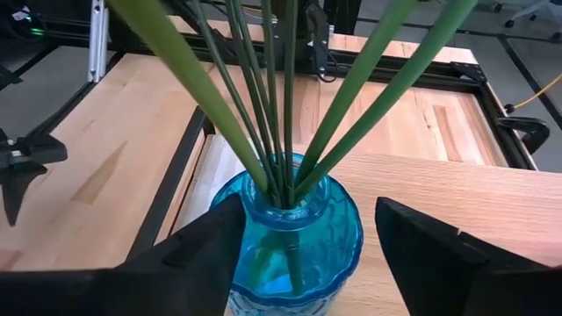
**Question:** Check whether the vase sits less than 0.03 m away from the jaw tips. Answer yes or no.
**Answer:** yes

